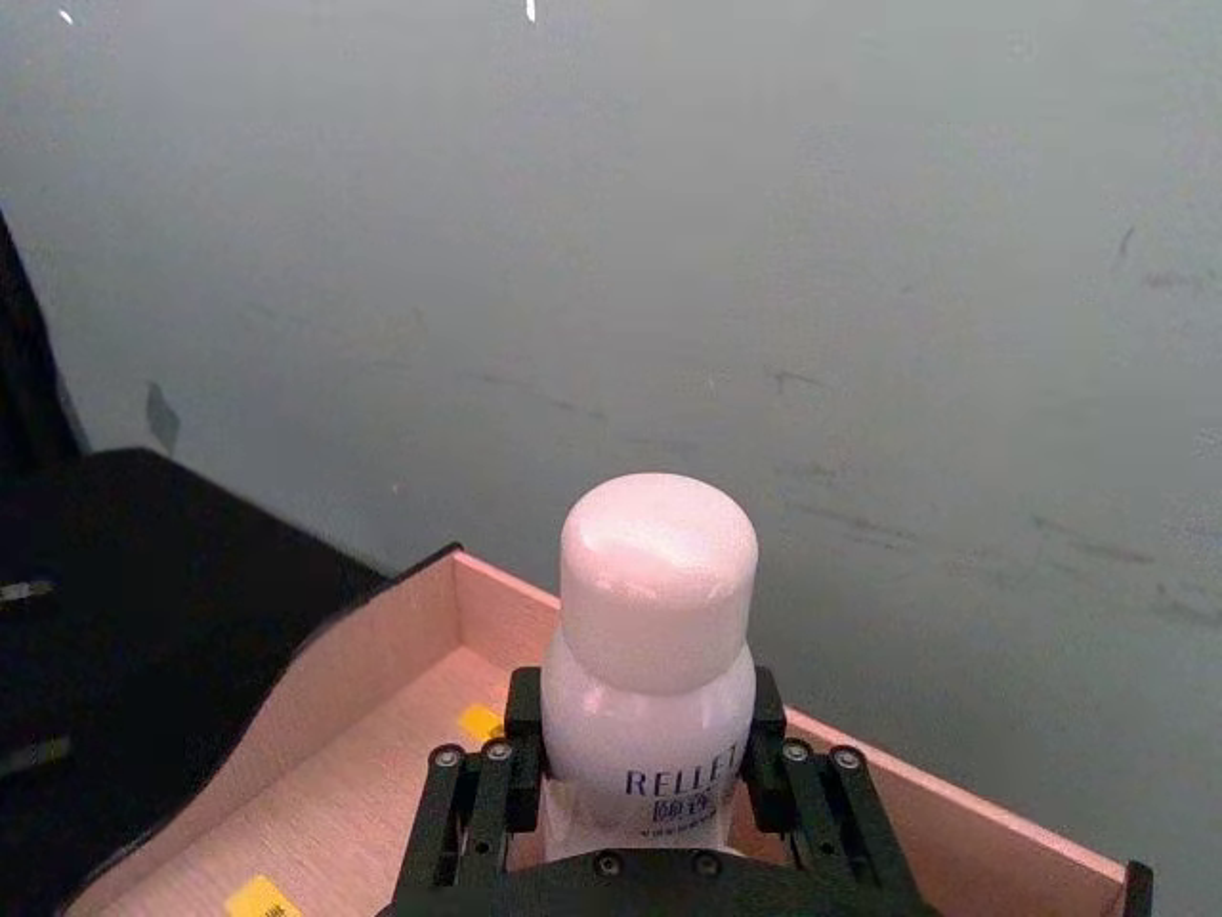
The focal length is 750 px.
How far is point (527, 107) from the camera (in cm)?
34.2
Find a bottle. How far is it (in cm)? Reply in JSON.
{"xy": [646, 698], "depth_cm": 12.7}
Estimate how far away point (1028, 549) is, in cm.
28.6
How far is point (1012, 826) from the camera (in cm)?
22.1
